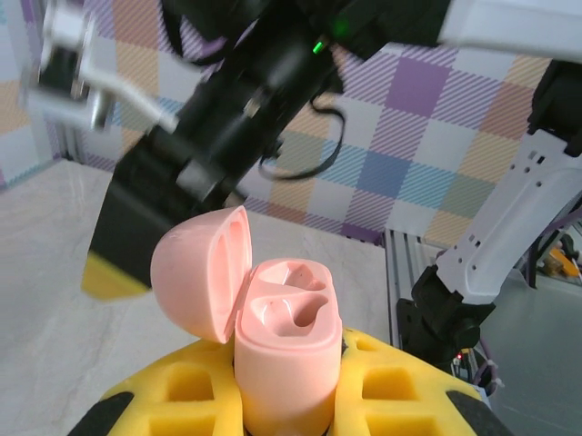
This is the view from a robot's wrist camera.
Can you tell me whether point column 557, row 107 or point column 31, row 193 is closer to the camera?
point column 557, row 107

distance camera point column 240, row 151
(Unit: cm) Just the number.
20.8

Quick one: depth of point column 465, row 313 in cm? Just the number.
41.5

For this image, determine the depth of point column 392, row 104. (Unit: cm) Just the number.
64.9

